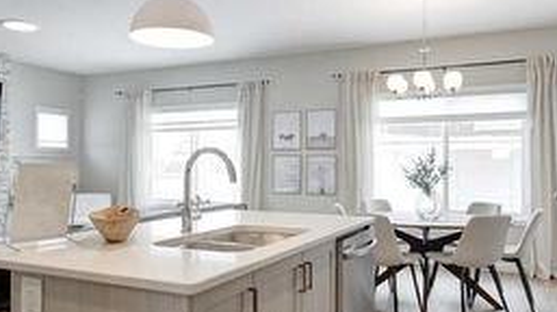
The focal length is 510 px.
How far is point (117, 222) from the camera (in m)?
1.885
